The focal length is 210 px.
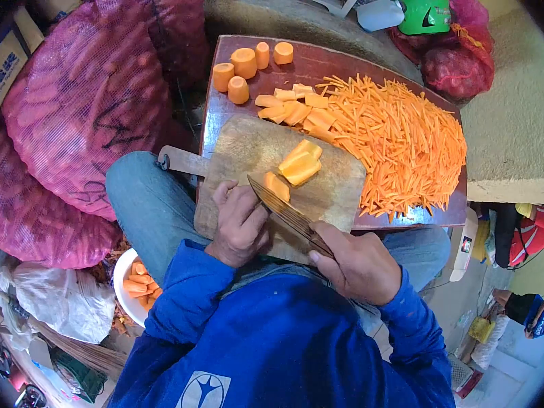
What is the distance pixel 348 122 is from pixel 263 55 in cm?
21.9

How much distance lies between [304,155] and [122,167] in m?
0.321

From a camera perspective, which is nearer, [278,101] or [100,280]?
[278,101]

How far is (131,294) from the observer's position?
644 mm

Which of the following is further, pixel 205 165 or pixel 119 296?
pixel 119 296

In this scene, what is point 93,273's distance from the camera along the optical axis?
63.4cm

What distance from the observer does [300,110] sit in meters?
0.375

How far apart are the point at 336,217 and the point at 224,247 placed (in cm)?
21.9

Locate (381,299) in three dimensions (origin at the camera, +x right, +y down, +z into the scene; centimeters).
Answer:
(14.0, 12.2, 22.1)

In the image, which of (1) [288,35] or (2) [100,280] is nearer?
(1) [288,35]

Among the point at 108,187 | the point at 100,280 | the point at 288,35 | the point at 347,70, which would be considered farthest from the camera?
the point at 100,280

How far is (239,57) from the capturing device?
32.1 cm

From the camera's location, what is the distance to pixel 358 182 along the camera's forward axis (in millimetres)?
398

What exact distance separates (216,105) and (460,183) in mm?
796

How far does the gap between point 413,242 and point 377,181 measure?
0.623ft

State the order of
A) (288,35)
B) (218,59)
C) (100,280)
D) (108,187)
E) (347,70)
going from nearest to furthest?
(108,187) → (218,59) → (347,70) → (288,35) → (100,280)

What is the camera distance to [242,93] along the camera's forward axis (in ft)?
1.141

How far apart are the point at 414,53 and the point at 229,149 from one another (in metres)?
0.881

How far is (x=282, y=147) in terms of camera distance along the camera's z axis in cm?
37.2

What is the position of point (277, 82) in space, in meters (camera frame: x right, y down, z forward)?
(0.011, -0.261, 0.394)

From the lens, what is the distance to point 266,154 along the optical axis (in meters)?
0.368

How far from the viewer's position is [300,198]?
14.99 inches

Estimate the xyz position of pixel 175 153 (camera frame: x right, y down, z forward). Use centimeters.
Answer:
(-17.9, -9.4, 35.3)
